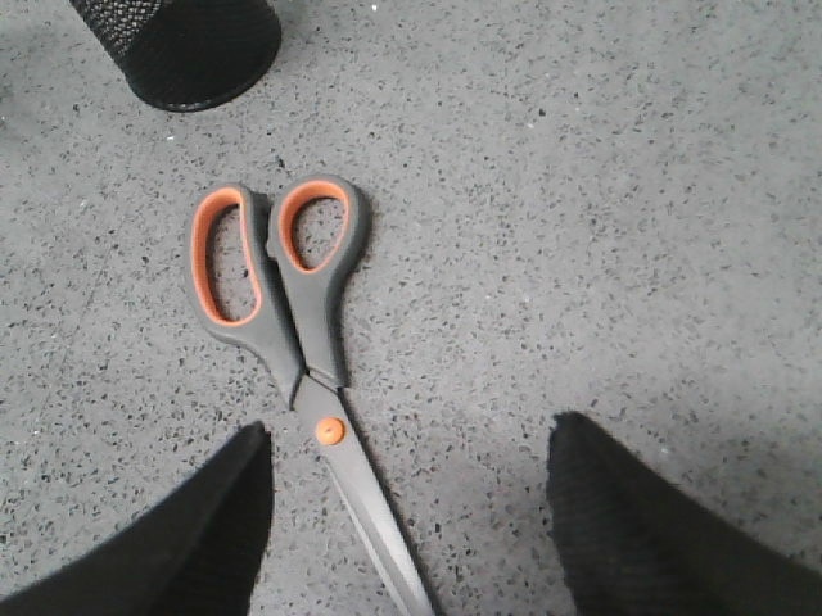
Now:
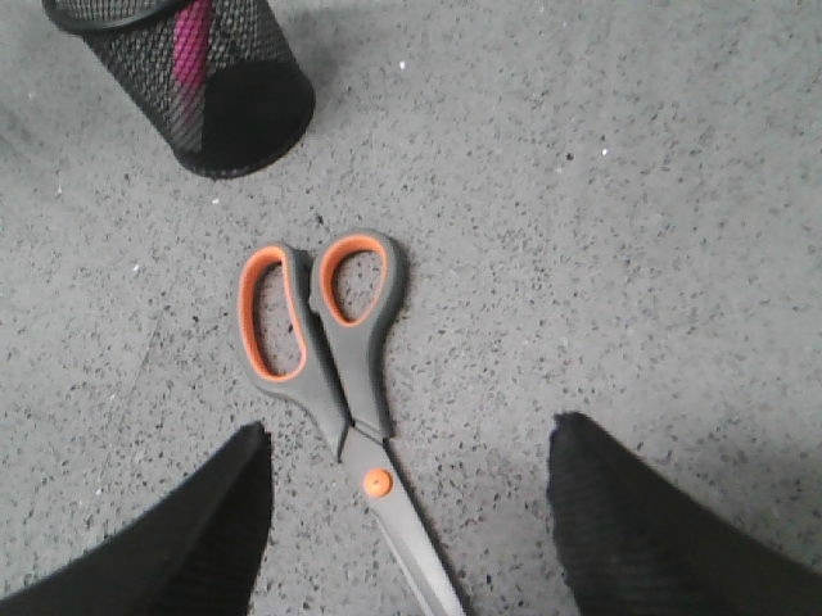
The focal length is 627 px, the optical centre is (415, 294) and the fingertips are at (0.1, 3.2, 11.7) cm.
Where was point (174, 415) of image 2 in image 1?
[119, 356]
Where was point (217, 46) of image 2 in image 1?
out of view
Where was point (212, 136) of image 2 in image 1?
[170, 69]
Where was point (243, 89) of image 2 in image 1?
[205, 21]
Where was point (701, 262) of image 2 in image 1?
[666, 225]
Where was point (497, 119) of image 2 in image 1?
[470, 70]
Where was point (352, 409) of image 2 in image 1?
[307, 357]
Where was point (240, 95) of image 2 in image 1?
[201, 26]
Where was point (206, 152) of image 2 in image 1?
[162, 85]
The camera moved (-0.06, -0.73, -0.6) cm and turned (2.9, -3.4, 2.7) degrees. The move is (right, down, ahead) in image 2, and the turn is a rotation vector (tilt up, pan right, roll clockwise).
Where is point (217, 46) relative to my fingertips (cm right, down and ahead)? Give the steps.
In image 1: out of view, so can't triangulate
Depth by eye ≈ 28.4 cm
Right of the camera = (x - centre x) * depth / focal length = (217 - 415) * 28.4 / 627 = -9.0 cm
Down from the camera = (y - centre y) * depth / focal length = (46 - 294) * 28.4 / 627 = -11.2 cm
From the fingertips = (right, down, depth) - fingertips = (-9.0, -11.2, 28.4) - (0.1, 3.2, 11.7) = (-9.1, -14.4, 16.7) cm
Between the fingers? no
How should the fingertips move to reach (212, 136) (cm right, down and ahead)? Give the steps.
In image 1: (170, 69)
Lens distortion: small
Corrected for the turn = (170, 69) rotated by (-2.9, 3.4, -2.7) degrees = (206, 119)
Parallax in y = 119 - 136 = -17 px
Pixels from centre = 119 - 294 = -175 px
Depth = (focal length * move down - pixels from centre * move ahead) / parallax = (627 * (-0.73) - (-175) * (-0.6)) / (-17) = (-457.71 - 105) / (-17) = -562.71 / (-17) = 33.1 cm
Right of the camera = (x - centre x) * depth / focal length = (212 - 415) * 33.1 / 627 = -10.7 cm
Down from the camera = (y - centre y) * depth / focal length = (136 - 294) * 33.1 / 627 = -8.3 cm
From the fingertips = (right, down, depth) - fingertips = (-10.7, -8.3, 33.1) - (0.1, 3.2, 11.7) = (-10.8, -11.5, 21.4) cm
Between the fingers? no
